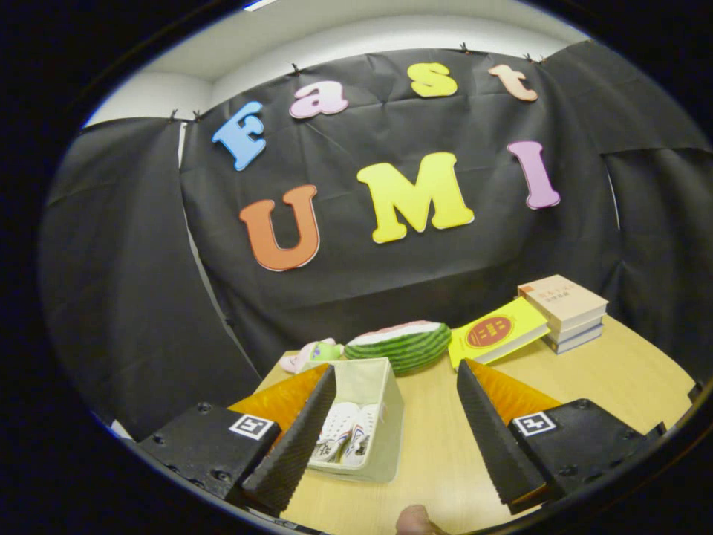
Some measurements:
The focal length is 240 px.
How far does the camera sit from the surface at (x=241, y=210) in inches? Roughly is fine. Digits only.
35
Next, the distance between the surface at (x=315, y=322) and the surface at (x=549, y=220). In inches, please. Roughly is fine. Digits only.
40
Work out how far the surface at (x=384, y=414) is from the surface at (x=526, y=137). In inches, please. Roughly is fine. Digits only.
43
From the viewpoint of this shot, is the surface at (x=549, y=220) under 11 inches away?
nope
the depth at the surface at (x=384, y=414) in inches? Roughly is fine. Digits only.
12
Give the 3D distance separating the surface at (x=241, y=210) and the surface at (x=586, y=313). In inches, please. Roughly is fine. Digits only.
49
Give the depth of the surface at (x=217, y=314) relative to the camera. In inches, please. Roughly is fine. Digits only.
36
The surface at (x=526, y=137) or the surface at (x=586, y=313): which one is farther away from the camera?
surface at (x=526, y=137)
